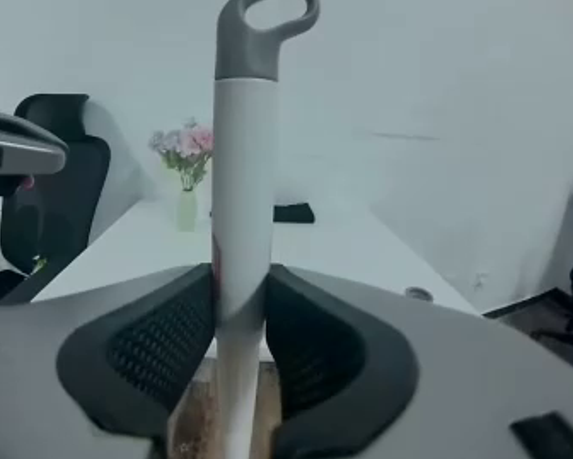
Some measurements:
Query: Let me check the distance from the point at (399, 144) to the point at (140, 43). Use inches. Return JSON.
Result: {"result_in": 38.9}
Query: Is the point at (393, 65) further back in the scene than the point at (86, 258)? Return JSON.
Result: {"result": true}
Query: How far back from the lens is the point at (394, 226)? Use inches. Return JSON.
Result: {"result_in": 41.7}
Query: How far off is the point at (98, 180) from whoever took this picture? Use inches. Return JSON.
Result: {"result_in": 26.4}
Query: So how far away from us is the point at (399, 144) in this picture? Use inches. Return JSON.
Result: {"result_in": 35.2}
